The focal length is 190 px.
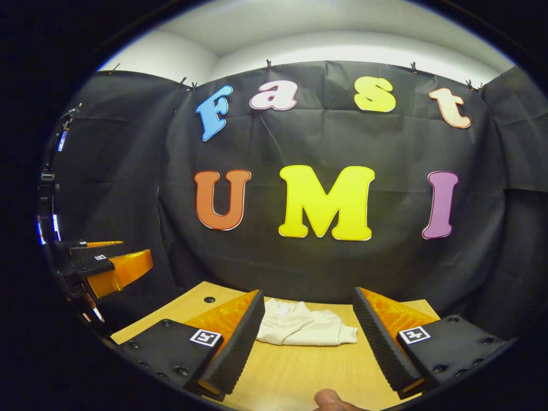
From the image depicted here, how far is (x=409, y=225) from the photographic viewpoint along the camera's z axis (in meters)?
0.552

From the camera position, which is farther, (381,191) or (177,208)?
(177,208)

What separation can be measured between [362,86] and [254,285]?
1.197m

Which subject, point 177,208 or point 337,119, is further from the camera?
point 177,208

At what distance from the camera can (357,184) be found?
617mm

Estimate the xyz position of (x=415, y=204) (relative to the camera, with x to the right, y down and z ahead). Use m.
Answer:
(0.535, -0.008, 0.537)

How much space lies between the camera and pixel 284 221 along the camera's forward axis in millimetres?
726

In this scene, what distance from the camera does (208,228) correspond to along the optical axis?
851 millimetres

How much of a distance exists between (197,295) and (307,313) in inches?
21.21

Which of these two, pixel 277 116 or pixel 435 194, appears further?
pixel 277 116

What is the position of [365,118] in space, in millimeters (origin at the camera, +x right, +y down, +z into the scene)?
(360, -423, 608)

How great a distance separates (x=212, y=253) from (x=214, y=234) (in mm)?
113

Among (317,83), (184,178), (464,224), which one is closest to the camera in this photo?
(464,224)

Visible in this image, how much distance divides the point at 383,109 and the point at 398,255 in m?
0.718

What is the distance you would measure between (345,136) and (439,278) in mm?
855

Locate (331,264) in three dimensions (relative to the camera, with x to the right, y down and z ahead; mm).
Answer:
(226, 271, 672)

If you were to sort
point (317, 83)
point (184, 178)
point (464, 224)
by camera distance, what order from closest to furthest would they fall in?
point (464, 224) → point (317, 83) → point (184, 178)

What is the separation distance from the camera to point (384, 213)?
586mm

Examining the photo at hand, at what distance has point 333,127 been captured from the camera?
0.652m

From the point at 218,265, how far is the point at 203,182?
0.473m

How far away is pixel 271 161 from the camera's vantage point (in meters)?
0.736

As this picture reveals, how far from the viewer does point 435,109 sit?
470 mm

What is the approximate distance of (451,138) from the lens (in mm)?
446
